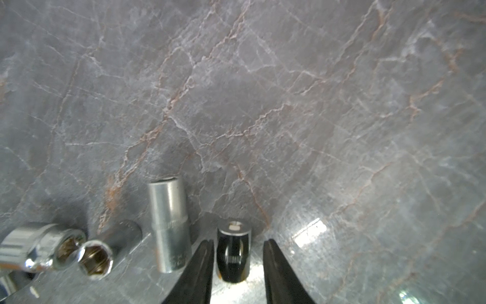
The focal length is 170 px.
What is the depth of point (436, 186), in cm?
10.3
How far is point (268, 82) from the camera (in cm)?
10.6
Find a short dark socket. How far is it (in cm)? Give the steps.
Position in the image: (233, 252)
Edge pixels: (216, 250), (250, 252)
Apparent span = √((250 − 216)² + (252 − 250)²) = 34 px
Actual span ≈ 1.8 cm
Distance = focal length × actual span ÷ apparent span = 170 × 1.8 ÷ 34 = 9.0 cm
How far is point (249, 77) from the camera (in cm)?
10.6
